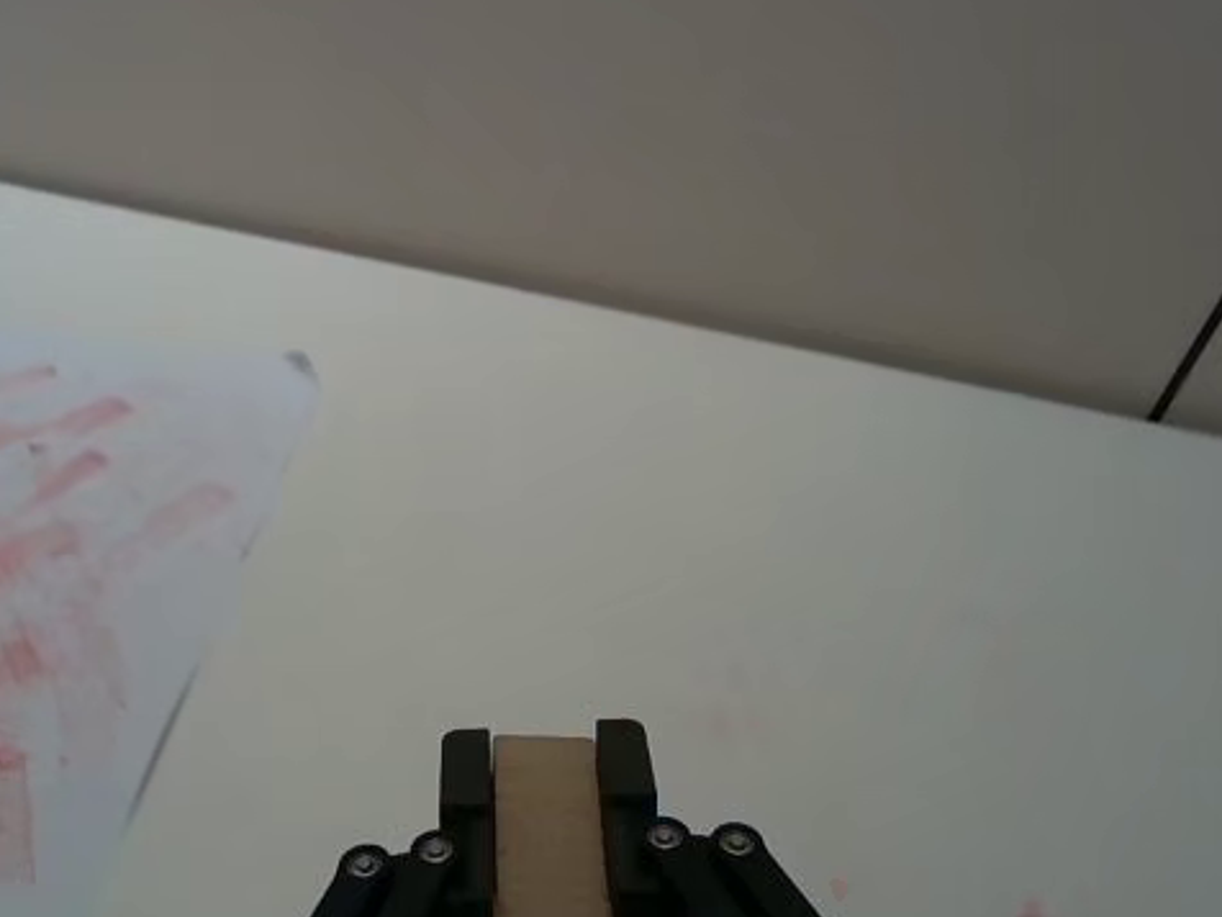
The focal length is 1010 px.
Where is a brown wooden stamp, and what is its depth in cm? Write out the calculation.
Location: (550, 866)
Opposite edges: (496, 851), (604, 851)
Size in pixels = 604 - 496 = 108 px
True size ~ 1.6 cm
Distance from the camera = focal length * true size / size in pixels = 1010 * 1.6 / 108 = 15.0 cm
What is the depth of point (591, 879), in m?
0.15
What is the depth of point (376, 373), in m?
0.36
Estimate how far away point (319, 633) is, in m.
0.28
